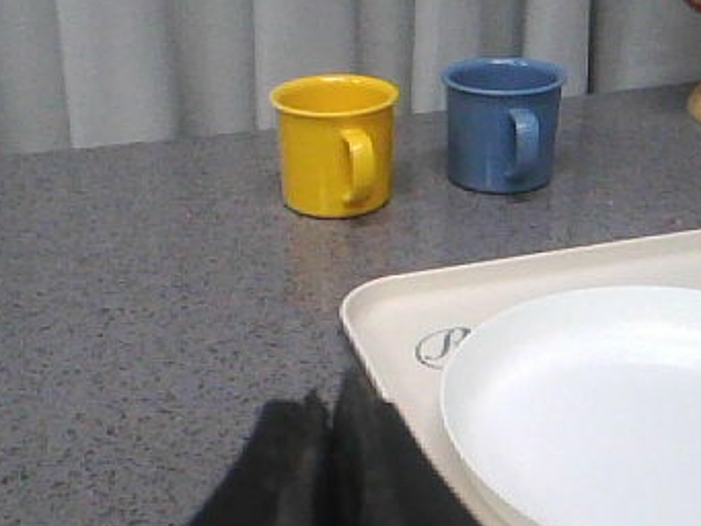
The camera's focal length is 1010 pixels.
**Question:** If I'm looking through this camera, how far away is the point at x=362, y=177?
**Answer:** 58.1cm

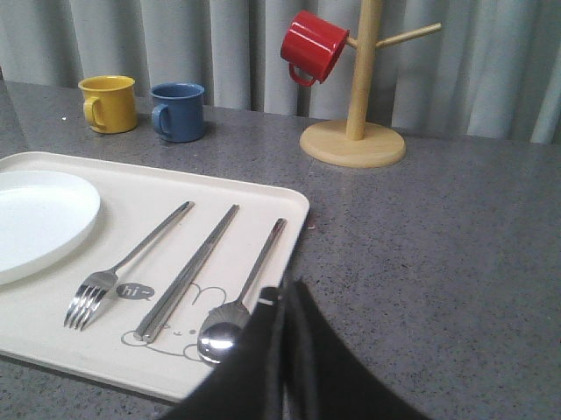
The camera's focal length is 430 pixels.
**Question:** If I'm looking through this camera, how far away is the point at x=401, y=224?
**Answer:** 45.1cm

